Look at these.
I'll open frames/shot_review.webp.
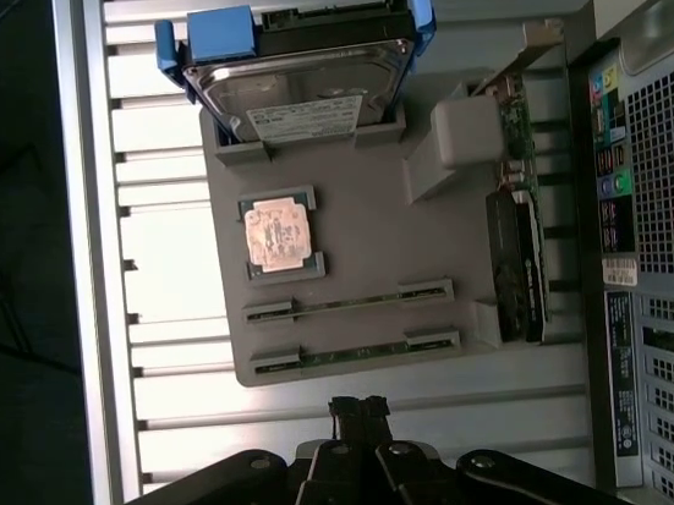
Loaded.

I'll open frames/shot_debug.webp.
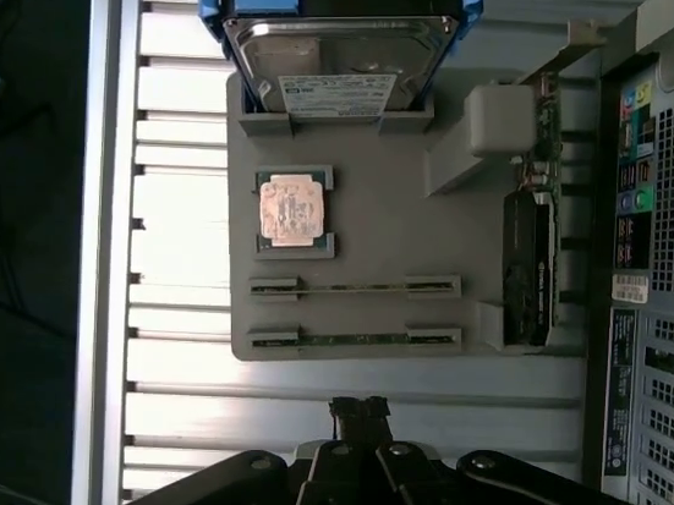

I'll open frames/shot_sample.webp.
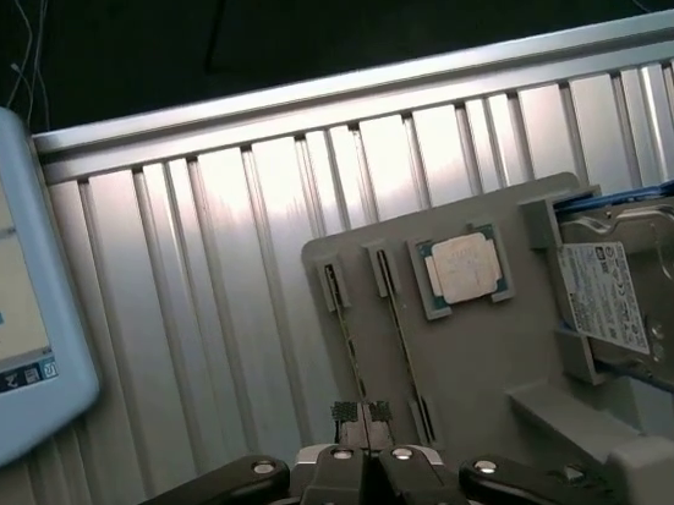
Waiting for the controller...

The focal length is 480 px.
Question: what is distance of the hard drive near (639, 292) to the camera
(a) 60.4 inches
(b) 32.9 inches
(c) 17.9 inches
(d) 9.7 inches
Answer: d

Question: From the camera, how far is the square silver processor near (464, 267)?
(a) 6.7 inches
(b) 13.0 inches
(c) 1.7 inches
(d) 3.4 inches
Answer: b

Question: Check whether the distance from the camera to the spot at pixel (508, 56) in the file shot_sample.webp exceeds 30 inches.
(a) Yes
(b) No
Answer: b

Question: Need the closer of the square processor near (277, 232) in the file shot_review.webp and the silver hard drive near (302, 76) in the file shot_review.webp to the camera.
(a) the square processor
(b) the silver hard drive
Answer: b

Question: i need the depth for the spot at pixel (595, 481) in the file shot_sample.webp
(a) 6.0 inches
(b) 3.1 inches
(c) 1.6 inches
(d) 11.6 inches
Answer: d

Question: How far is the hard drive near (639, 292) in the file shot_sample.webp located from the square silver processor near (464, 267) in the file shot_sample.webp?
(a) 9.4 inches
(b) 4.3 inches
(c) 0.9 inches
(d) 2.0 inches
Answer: b

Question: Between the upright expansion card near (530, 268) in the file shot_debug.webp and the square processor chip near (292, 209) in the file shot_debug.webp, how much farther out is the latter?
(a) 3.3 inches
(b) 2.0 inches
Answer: b

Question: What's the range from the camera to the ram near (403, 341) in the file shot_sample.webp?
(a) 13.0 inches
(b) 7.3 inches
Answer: a

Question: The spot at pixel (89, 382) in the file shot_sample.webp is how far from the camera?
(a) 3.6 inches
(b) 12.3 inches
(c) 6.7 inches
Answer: b

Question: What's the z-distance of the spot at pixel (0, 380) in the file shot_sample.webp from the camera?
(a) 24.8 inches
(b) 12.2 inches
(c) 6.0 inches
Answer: b

